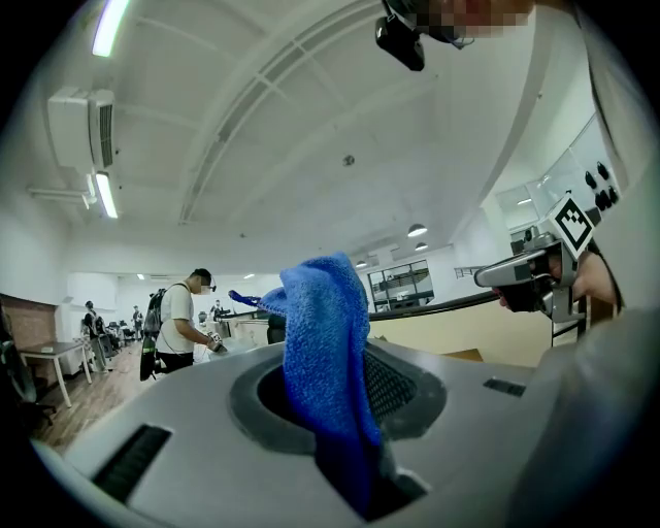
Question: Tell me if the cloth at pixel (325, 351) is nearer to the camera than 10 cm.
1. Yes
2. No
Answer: 1

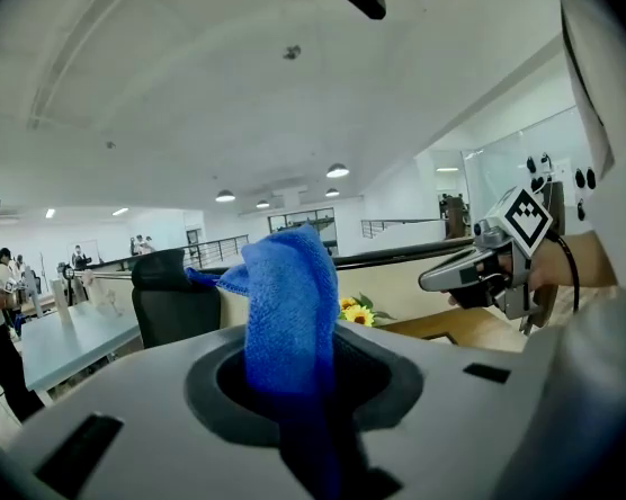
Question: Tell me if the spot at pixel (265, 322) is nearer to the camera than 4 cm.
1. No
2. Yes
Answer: 1

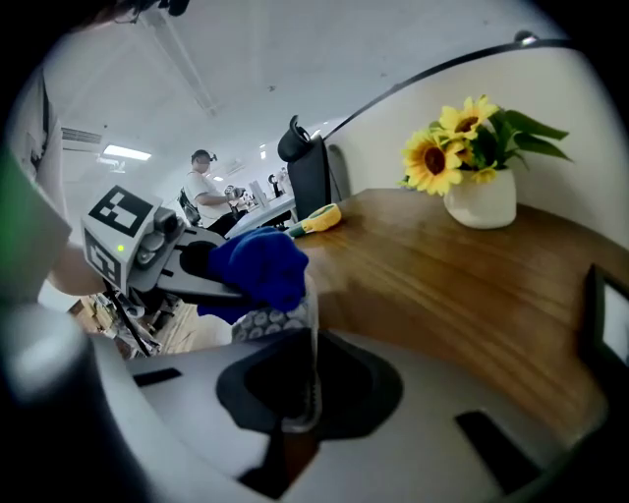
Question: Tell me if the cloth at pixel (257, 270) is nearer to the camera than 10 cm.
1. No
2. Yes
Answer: 1

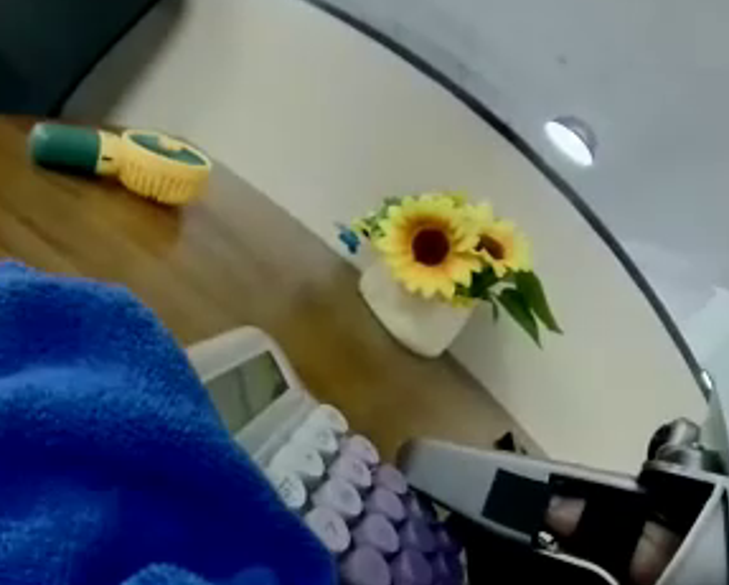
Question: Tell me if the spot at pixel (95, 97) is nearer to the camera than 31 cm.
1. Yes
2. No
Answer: 2

